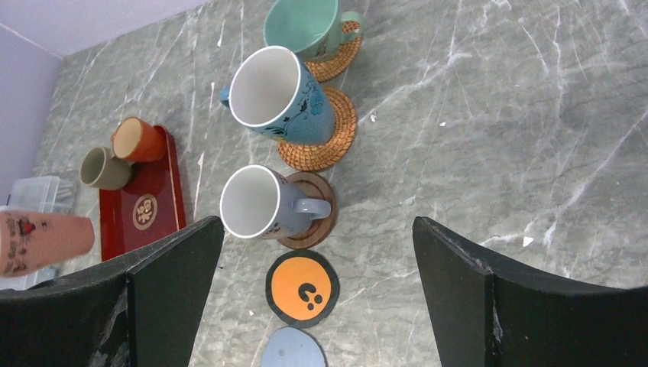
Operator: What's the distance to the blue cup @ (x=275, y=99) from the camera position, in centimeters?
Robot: I'd say 35.5 centimeters.
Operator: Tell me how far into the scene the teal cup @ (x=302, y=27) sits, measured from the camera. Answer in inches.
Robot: 16.1 inches or so.
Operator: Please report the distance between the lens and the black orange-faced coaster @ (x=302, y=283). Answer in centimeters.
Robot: Close to 36.3 centimeters.
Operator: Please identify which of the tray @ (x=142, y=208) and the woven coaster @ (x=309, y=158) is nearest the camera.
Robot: the woven coaster
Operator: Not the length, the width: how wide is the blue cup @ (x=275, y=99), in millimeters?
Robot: Somewhere near 75 millimeters.
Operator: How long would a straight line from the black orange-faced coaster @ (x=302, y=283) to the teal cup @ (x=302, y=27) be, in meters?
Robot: Approximately 0.305 meters.
